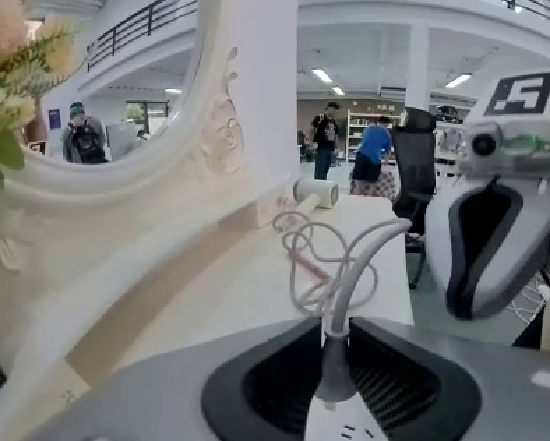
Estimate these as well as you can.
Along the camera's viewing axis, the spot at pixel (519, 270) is 50 mm out.
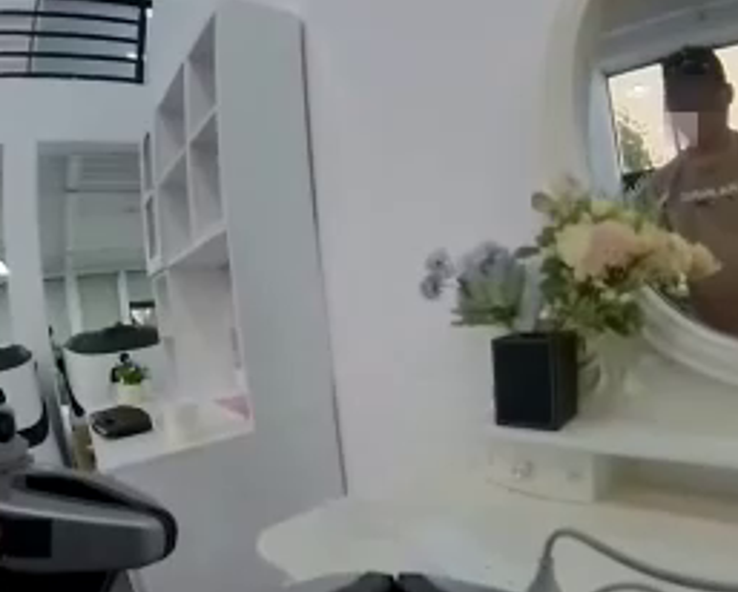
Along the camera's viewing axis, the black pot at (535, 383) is 517 mm out.
